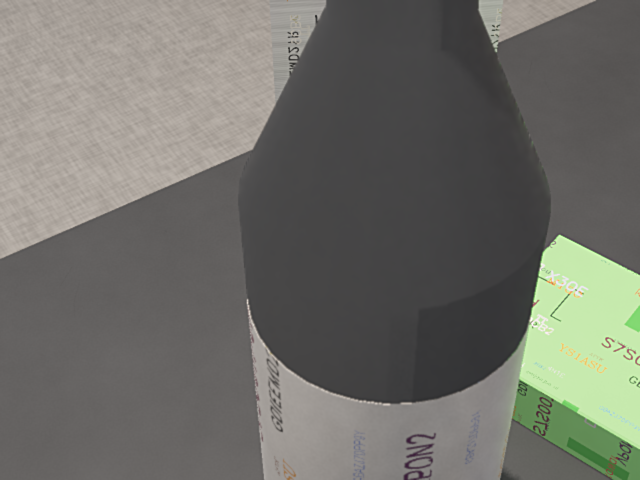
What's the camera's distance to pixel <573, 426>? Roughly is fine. approximately 41 centimeters
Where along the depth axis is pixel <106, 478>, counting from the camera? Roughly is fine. approximately 42 centimeters
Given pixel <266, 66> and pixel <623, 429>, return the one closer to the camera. pixel <623, 429>
